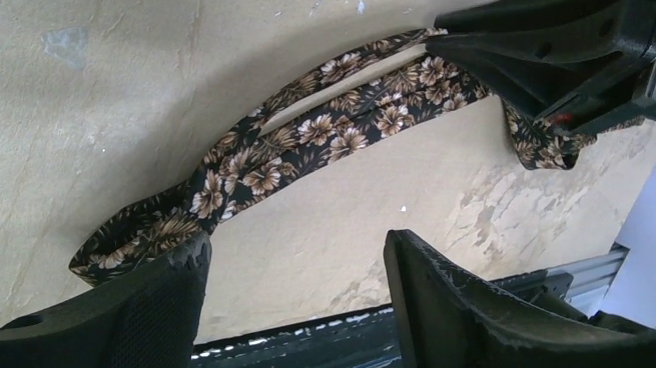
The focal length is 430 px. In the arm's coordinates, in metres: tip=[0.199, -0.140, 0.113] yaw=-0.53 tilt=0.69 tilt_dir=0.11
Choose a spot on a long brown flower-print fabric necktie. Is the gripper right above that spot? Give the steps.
Long brown flower-print fabric necktie: at (252, 163)
Going straight down, the gripper lands at: (208, 148)
Offset right in the image ~ 0.024 m
Offset up in the image ~ -0.016 m
Image right, in the arm's axes = (cos(yaw), sin(yaw)) = (cos(-0.53), sin(-0.53)) = (0.863, -0.506)
Image up, in the arm's axes = (-sin(yaw), cos(yaw)) = (0.506, 0.863)
Move = offset right * image right + offset up * image up = 0.024 * (0.863, -0.506) + (-0.016) * (0.506, 0.863) = (0.013, -0.026) m
New position = tip + move = (0.199, -0.140) + (0.013, -0.026) = (0.212, -0.166) m
Length of the move = sqrt(0.013**2 + (-0.026)**2) = 0.029 m
Lined up (within 0.02 m)? 0.029 >= 0.02, so no
